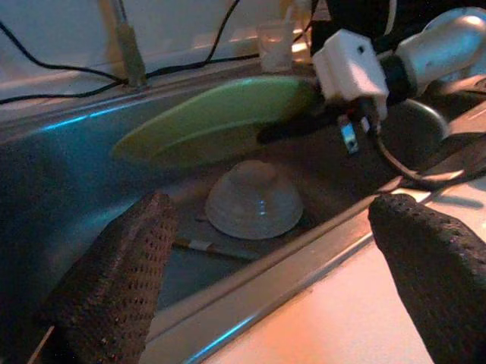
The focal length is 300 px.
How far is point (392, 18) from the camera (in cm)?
37.1
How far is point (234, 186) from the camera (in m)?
0.464
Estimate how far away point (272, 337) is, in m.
0.135
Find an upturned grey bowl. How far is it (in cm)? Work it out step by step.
Position in the image: (254, 200)
Edge pixels: (221, 177), (286, 231)
Size in pixels = √((286 − 221)² + (231 − 177)²) = 85 px
Real size ≈ 13.1 cm
Distance from the camera = focal length × real size / size in pixels = 300 × 13.1 / 85 = 46.2 cm
